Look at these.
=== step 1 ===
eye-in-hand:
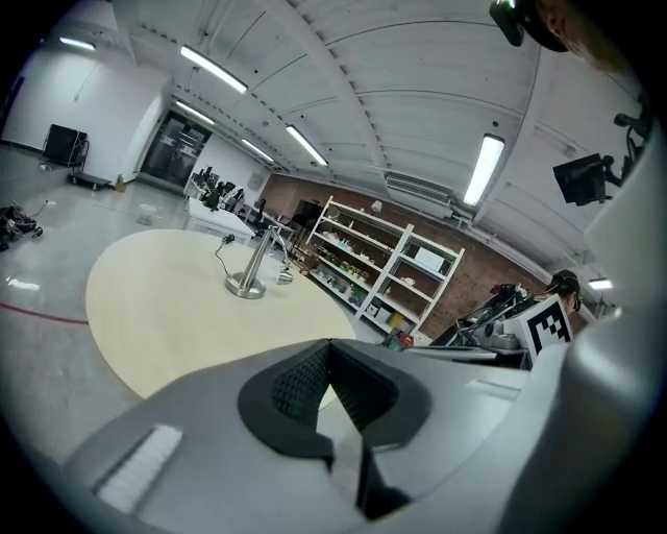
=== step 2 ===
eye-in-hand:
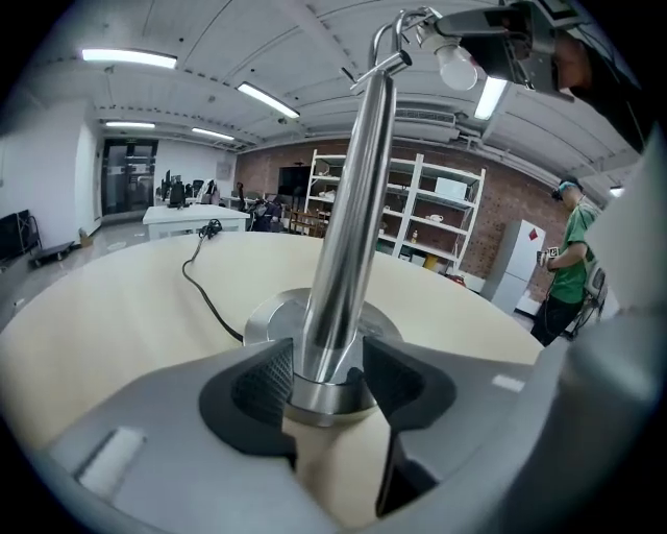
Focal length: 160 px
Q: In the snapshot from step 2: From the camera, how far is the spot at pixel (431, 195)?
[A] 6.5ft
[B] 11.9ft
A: A
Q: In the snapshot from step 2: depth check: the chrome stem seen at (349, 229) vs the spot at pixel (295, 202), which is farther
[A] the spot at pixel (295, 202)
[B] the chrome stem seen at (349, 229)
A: A
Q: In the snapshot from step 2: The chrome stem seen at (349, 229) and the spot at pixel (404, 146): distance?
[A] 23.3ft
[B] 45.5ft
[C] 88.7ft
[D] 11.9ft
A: D
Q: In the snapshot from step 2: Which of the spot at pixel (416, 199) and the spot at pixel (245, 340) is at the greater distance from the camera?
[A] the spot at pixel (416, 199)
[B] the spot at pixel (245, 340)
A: A
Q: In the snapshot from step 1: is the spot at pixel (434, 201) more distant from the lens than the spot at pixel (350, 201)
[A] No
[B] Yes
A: A
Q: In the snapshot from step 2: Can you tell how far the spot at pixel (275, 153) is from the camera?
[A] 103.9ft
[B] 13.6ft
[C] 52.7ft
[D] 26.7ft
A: B
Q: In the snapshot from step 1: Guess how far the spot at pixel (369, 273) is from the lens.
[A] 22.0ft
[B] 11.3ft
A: B
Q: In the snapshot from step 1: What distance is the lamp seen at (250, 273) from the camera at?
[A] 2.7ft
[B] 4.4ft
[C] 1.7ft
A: C
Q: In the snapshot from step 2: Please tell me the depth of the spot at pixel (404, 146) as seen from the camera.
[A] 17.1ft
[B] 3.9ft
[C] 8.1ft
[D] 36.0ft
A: C
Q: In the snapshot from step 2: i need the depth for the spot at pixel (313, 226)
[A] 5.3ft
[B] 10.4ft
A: B
